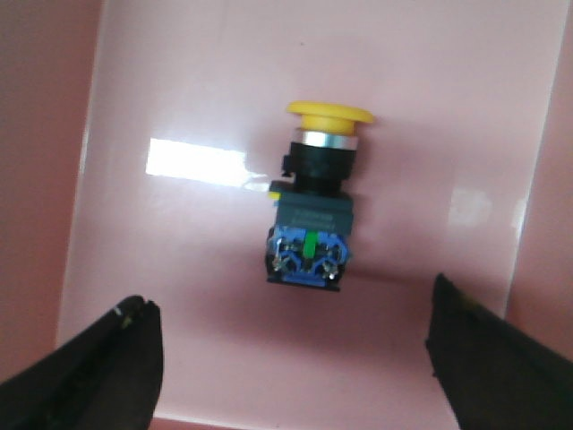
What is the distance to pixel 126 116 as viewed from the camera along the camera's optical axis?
21.3 cm

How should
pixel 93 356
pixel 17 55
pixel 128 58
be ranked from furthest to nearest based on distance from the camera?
pixel 128 58, pixel 17 55, pixel 93 356

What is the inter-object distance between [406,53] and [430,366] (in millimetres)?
157

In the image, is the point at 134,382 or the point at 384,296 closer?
the point at 134,382

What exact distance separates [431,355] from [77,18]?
19.5 cm

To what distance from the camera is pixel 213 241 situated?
218mm

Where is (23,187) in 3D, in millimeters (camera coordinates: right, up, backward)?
(-104, 7, -179)

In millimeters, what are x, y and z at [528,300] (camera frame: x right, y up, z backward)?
(113, -44, -206)

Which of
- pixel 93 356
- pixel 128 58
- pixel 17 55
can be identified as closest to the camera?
pixel 93 356

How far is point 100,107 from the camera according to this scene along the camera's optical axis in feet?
0.697

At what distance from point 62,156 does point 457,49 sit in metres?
0.193

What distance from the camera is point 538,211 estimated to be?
20.7 centimetres

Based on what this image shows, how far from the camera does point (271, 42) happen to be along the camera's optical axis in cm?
21.2

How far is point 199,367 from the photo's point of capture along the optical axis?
0.222m

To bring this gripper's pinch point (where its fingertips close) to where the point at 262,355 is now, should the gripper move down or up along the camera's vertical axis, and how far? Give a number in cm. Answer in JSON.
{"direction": "down", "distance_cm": 4.4}

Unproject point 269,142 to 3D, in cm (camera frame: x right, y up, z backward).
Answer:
(-0.7, 3.0, -21.5)

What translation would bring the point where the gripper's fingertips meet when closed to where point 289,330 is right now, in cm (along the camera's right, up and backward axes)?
(0.0, -3.1, -10.5)

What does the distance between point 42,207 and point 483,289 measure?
0.693 feet

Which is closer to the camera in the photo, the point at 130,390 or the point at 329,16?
the point at 130,390

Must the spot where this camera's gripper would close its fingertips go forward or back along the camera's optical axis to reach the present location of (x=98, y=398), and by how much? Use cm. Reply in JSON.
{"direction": "back", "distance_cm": 3.3}

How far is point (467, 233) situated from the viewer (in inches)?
8.71

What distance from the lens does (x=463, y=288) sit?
8.78 inches

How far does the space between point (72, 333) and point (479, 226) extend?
0.684ft

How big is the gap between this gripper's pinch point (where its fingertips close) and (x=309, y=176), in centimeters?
8.4

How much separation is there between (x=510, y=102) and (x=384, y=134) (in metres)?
0.064

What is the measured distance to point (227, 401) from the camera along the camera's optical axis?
0.733 feet

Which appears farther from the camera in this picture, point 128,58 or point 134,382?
point 128,58
